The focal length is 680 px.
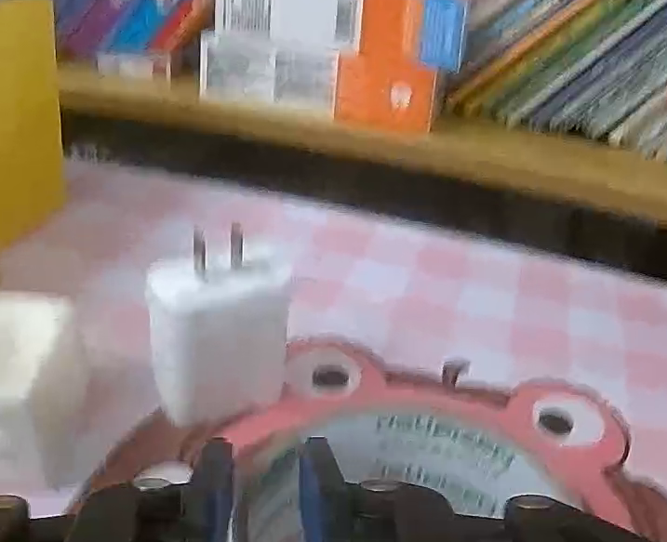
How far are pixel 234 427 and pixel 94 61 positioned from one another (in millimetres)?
372

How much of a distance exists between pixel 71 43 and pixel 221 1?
0.577ft

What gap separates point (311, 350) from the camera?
277mm

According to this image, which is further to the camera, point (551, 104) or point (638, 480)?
point (551, 104)

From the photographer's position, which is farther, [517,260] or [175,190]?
[175,190]

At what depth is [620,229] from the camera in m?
0.57

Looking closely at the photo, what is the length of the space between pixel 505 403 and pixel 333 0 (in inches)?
9.60

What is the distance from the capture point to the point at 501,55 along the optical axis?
0.41 m

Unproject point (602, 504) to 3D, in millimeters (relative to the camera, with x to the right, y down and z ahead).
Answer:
(93, 78, 214)

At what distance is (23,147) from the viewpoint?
0.33m

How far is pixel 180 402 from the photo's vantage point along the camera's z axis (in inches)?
8.99

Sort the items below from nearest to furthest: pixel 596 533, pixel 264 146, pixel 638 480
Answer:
pixel 596 533 < pixel 638 480 < pixel 264 146

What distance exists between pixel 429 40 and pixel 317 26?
0.213 ft

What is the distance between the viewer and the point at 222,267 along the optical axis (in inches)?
8.84

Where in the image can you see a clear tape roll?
(477, 457)

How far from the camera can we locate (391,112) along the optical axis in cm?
39.6

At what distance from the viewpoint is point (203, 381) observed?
0.23m

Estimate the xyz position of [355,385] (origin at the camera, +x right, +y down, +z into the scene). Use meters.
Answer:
(0.009, 0.043, 0.261)
